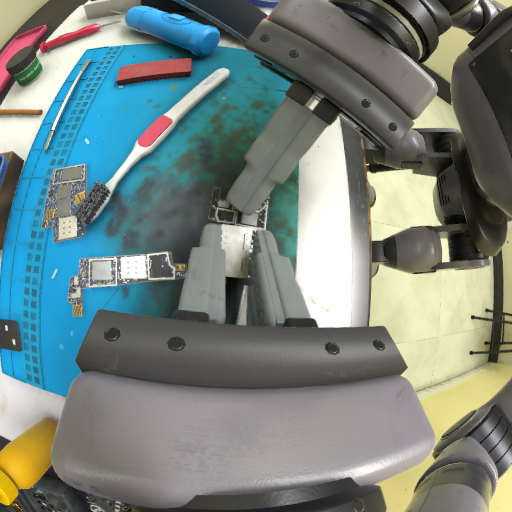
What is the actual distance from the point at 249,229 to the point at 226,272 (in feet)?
0.109

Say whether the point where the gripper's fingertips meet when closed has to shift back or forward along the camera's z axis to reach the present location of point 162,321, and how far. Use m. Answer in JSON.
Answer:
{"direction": "back", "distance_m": 0.090}

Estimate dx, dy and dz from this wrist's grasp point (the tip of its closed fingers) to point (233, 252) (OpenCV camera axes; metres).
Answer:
(-0.002, 0.004, 0.007)

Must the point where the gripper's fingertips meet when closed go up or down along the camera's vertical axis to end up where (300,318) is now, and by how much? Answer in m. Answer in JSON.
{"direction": "down", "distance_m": 0.028}

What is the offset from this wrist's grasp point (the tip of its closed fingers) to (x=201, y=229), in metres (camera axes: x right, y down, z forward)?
(-0.025, -0.013, 0.014)

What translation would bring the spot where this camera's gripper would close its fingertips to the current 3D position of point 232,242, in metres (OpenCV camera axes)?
(-0.003, -0.003, 0.008)

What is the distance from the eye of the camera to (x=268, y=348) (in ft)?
0.203

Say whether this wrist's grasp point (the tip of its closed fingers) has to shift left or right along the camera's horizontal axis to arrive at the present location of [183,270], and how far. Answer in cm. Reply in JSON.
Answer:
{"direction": "left", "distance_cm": 3.6}

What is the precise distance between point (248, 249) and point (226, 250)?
0.58 inches

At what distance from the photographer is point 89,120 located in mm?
158

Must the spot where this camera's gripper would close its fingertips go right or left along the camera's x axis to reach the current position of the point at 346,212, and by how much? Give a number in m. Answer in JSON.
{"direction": "right", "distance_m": 0.089}

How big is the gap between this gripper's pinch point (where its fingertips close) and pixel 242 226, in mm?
24

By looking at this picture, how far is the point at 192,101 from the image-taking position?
171mm

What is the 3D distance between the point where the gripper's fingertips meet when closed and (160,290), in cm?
6.0

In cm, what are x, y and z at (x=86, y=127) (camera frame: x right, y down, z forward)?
(-14.8, -11.2, 15.7)

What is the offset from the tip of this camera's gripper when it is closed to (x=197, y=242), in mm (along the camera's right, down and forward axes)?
(-28, -3, 12)

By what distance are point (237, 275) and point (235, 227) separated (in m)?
0.032

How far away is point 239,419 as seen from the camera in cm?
4.3

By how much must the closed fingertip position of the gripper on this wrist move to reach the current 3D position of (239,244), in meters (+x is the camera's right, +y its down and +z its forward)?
(0.002, -0.002, 0.009)

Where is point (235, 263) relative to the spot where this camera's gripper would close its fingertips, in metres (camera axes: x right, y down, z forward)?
(-0.001, 0.011, 0.006)
